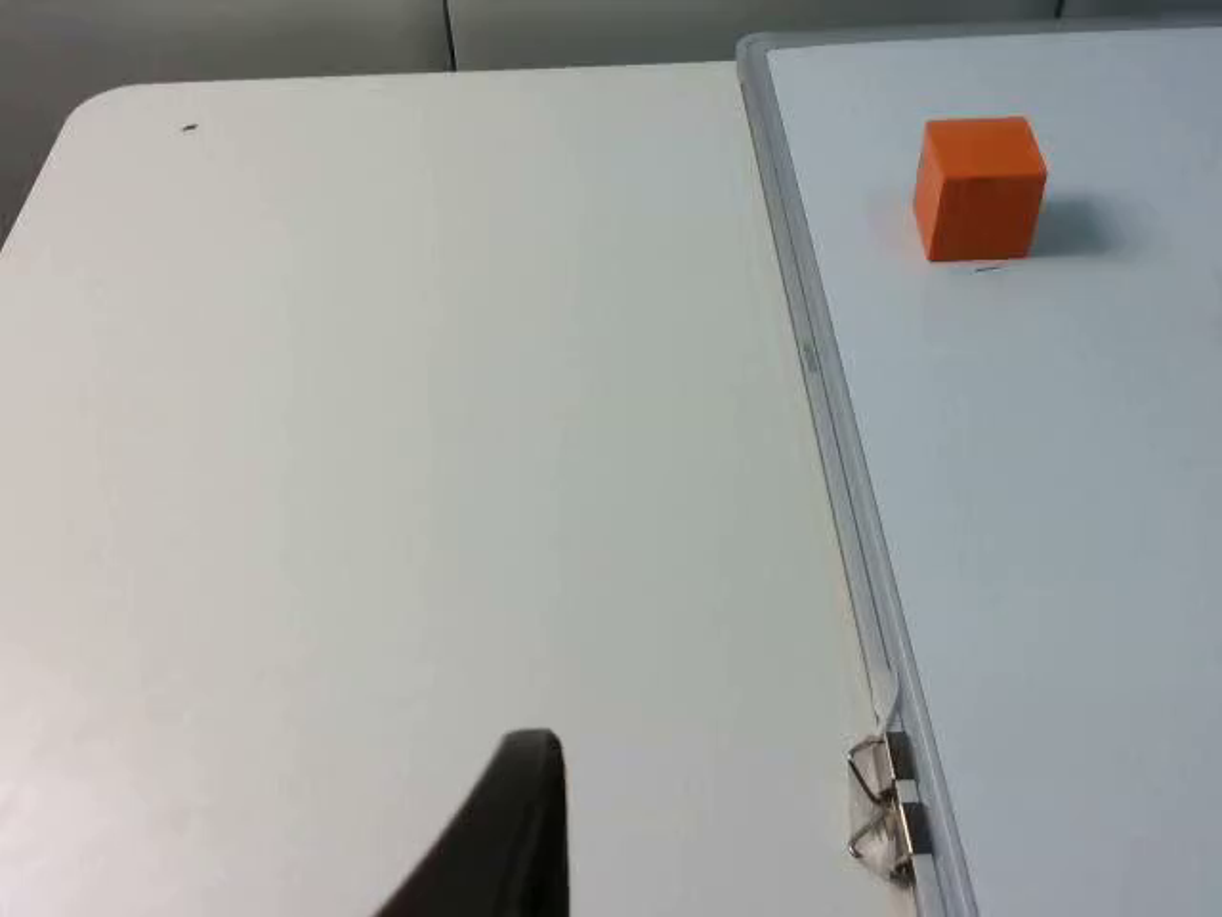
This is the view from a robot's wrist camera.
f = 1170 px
A grasp on the orange cube requires a jaw opening of about 6 cm.
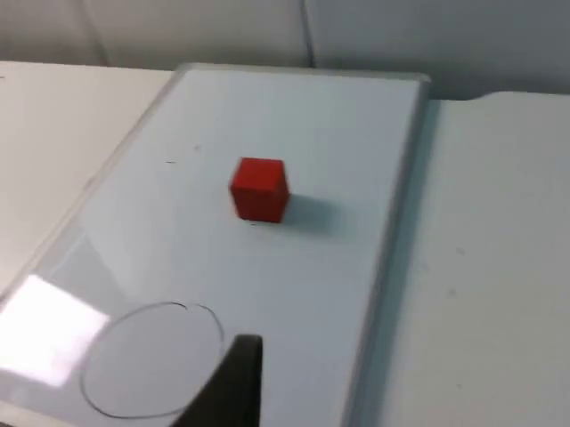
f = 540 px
A grasp on the red cube requires a jaw opening of about 7 cm.
